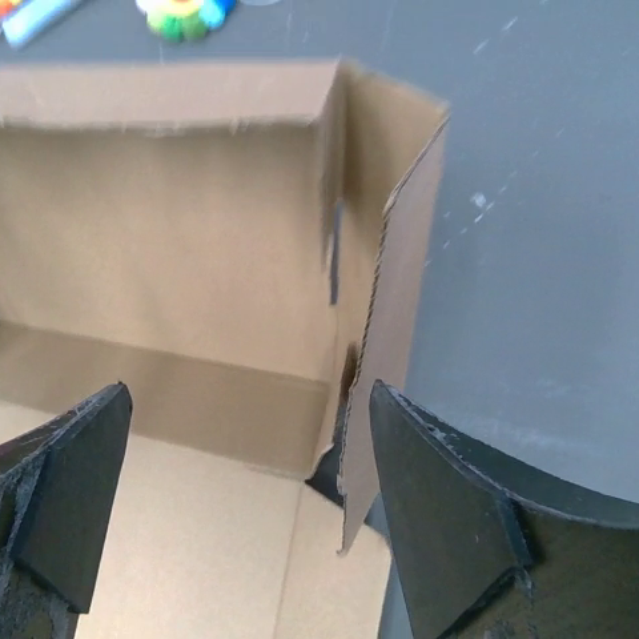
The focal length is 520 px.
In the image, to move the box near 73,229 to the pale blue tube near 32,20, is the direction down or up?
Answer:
up
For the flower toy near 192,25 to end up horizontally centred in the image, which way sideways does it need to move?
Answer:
right
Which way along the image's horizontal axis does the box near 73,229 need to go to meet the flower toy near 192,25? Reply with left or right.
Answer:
right
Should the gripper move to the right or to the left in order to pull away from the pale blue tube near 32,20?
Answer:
right
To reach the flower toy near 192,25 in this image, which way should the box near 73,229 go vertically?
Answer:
up
